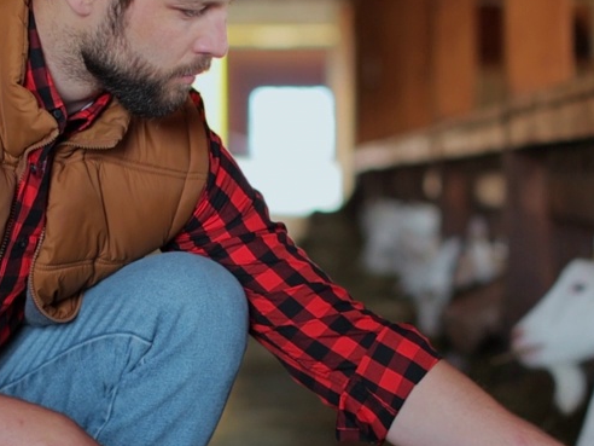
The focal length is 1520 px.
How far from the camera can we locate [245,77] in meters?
26.2

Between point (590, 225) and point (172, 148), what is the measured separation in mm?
2250

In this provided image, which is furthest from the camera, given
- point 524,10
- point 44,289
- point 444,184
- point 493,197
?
point 493,197

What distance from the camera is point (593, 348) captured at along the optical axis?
297cm

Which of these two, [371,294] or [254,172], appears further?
[254,172]

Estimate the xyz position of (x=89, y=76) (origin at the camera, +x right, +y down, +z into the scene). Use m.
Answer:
(-0.23, -0.16, 1.70)

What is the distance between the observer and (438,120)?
6.68 meters

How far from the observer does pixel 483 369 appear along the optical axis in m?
4.21

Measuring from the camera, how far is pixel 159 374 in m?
1.85

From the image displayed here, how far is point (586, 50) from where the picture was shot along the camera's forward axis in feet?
74.3

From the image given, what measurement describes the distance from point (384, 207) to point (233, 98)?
755 inches

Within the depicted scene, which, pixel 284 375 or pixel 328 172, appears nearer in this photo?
pixel 284 375

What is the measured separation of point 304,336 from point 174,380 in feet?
0.57

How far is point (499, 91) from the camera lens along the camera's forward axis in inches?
816

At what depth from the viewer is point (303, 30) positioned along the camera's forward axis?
23.7 m

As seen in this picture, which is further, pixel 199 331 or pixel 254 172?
pixel 254 172

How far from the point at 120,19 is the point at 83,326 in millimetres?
440

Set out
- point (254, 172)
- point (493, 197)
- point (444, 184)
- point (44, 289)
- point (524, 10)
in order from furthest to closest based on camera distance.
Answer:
1. point (254, 172)
2. point (493, 197)
3. point (444, 184)
4. point (524, 10)
5. point (44, 289)

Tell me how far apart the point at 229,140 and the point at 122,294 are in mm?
23219

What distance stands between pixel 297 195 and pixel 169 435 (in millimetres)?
25623

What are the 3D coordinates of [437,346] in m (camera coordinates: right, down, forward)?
(0.44, 0.39, 4.83)

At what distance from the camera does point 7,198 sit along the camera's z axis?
1.70 meters

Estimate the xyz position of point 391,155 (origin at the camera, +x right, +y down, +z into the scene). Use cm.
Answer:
(48, -34, 771)
